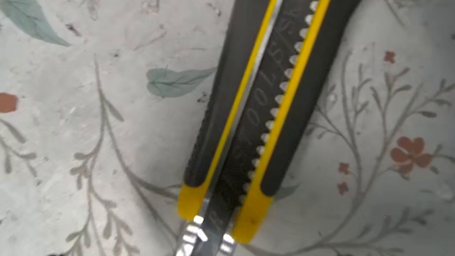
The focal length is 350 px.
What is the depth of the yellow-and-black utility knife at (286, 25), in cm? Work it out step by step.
True span ≈ 3.5 cm
Edge pixels: (234, 2), (338, 48)
Span in the image = sqrt((338 - 234)^2 + (48 - 2)^2) = 114 px
Depth = focal length * true span / span in the image = 350 * 3.5 / 114 = 10.7 cm
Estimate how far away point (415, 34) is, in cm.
11.7
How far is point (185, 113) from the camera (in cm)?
12.6
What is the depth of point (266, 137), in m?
0.11
